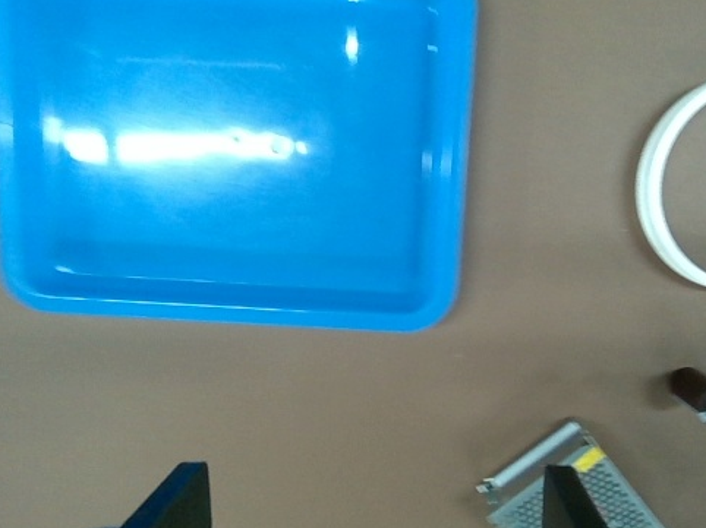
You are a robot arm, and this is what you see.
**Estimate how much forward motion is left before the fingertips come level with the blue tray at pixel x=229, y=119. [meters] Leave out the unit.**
0.271

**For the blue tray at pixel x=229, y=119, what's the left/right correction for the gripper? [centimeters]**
left: 12.6

